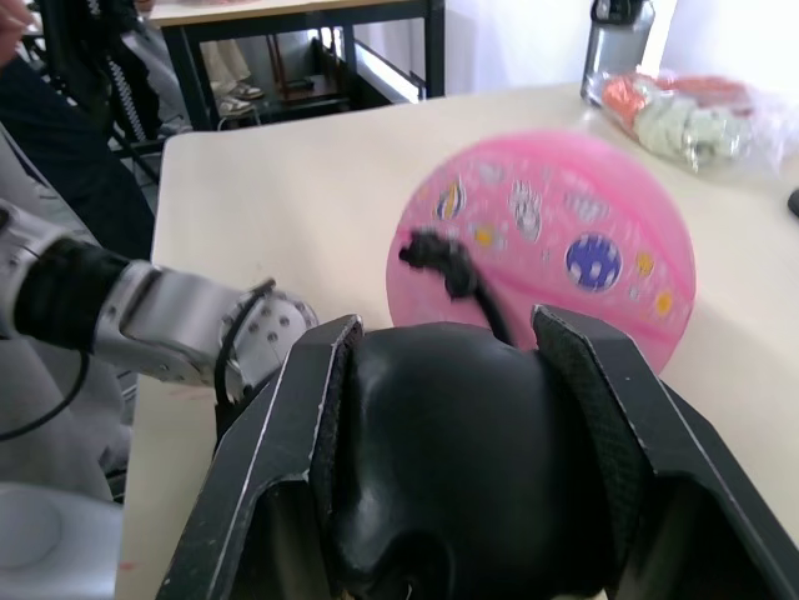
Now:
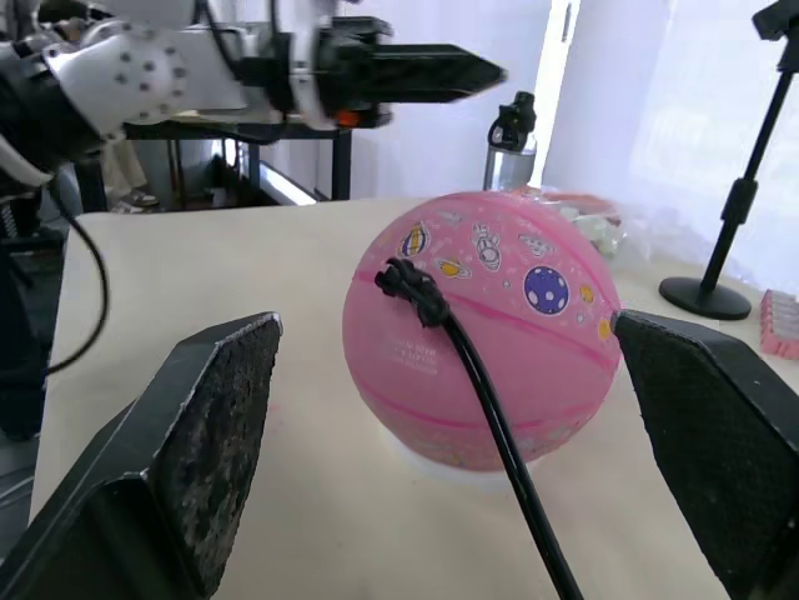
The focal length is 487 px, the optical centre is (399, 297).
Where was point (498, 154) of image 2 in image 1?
[603, 33]
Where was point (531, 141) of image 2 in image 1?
[647, 11]
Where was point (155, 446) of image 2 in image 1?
on the gripper
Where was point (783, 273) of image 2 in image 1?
out of view
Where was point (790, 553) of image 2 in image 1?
on the gripper
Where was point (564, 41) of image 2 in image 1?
out of view
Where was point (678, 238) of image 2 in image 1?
out of view
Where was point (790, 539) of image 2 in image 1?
on the gripper
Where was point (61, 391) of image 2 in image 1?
hidden
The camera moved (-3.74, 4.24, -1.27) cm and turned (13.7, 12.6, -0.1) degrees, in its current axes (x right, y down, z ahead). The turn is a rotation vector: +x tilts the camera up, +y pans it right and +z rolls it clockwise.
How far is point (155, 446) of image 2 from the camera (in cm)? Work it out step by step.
In image 1: it moves with the camera, so can't triangulate
Estimated depth ≈ 5.8 cm
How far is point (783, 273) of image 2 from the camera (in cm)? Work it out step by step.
In image 1: out of view, so can't triangulate
Estimated depth ≈ 63.6 cm
